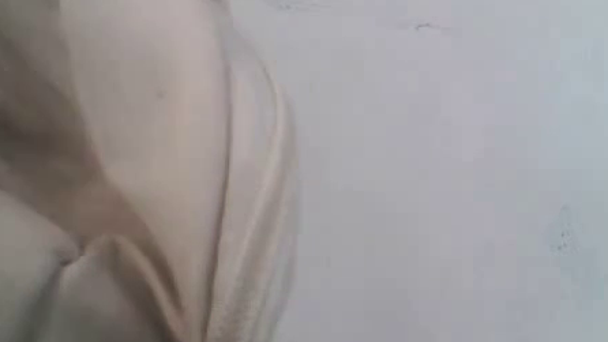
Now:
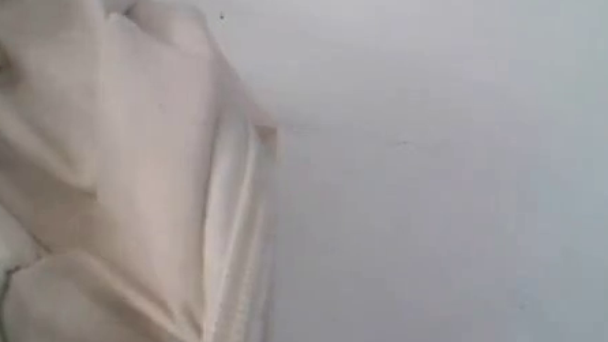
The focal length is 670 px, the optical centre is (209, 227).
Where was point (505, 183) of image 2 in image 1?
[566, 80]
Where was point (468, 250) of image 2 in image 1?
[514, 168]
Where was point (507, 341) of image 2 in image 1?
[555, 286]
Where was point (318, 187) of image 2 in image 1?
[324, 80]
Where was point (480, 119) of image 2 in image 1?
out of view
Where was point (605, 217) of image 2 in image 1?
out of view
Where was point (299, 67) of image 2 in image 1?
out of view
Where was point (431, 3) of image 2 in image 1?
out of view
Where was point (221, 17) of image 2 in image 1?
out of view
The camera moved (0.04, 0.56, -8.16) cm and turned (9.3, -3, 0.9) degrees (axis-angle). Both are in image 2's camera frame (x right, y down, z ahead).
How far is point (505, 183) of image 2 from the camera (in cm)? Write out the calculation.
Match in image 1: (566, 80)
Lens distortion: small
Corrected for the turn = (566, 80) rotated by (-9.3, 3, -0.9) degrees = (602, 183)
Shift in x = 602 - 505 = 97 px
Pixels from centre = 602 - 209 = 393 px
Depth = (focal length · move right - pixels from centre · move ahead) / shift = (670 · 0.04 - 393 · (-8.16)) / 97 = (26.8 - (-3206.88)) / 97 = 3233.68 / 97 = 33.3 cm
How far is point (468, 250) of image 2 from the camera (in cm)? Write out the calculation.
Match in image 1: (514, 168)
Lens distortion: small
Corrected for the turn = (514, 168) rotated by (-9.3, 3, -0.9) degrees = (557, 272)
Shift in x = 557 - 468 = 89 px
Pixels from centre = 557 - 209 = 348 px
Depth = (focal length · move right - pixels from centre · move ahead) / shift = (670 · 0.04 - 348 · (-8.16)) / 89 = (26.8 - (-2839.68)) / 89 = 2866.48 / 89 = 32.2 cm
